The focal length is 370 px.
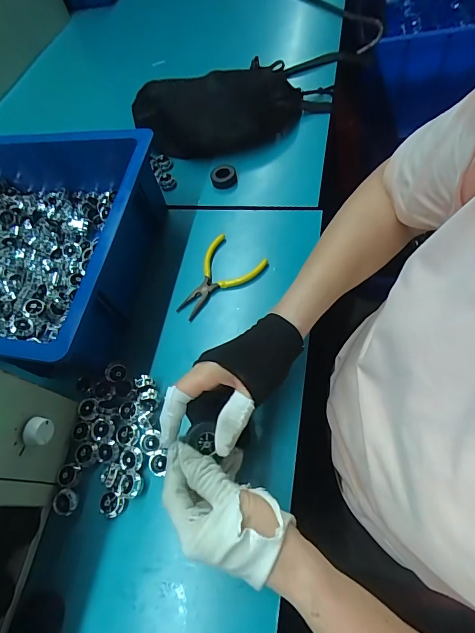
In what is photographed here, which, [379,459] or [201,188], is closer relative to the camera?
[379,459]

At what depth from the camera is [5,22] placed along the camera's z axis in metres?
1.007

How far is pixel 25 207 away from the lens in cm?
56.6

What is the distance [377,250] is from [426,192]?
7.9 centimetres

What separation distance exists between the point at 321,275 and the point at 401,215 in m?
0.096

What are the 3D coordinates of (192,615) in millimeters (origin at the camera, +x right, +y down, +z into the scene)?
(-39, 259, 319)

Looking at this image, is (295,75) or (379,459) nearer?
(379,459)

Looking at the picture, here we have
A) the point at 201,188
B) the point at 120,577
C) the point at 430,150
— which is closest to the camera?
the point at 430,150

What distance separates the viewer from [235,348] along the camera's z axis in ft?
1.138

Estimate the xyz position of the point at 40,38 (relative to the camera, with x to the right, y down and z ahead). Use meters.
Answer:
(-0.563, -0.794, 1.053)

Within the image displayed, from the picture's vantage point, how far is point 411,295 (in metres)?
0.283

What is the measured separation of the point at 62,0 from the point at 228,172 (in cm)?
88.2

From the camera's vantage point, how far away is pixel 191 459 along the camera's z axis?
305 mm

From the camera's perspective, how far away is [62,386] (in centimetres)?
40.1

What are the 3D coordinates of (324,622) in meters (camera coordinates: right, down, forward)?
(0.059, 0.207, 0.250)

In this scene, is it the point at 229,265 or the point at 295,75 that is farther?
the point at 295,75

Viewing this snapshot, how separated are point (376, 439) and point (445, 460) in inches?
3.38

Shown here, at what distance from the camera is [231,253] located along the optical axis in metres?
0.488

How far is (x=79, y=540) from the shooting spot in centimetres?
35.9

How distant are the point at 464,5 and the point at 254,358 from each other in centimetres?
136.6

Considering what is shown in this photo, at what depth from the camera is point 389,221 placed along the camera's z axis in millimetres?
371

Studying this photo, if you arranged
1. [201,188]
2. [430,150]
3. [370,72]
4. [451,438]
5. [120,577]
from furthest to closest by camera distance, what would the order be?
[370,72] → [201,188] → [120,577] → [430,150] → [451,438]

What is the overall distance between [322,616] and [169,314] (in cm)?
33.0
